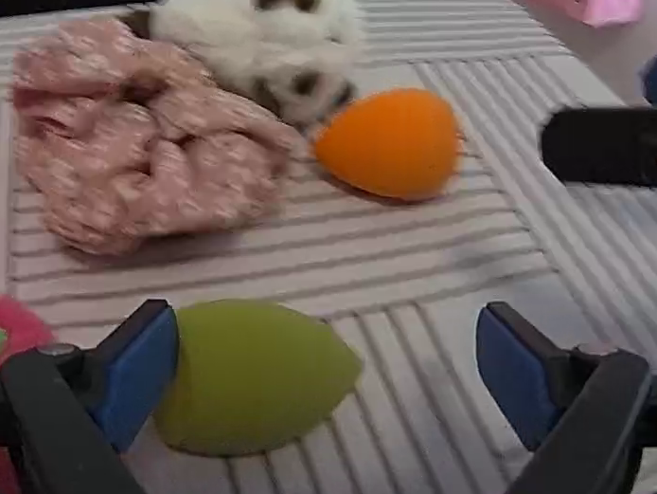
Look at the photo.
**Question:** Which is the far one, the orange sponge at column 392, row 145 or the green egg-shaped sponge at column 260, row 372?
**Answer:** orange sponge

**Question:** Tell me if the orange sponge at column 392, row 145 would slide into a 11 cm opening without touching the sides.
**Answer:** yes

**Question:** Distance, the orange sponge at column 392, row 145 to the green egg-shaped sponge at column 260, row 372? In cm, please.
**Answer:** 10.5

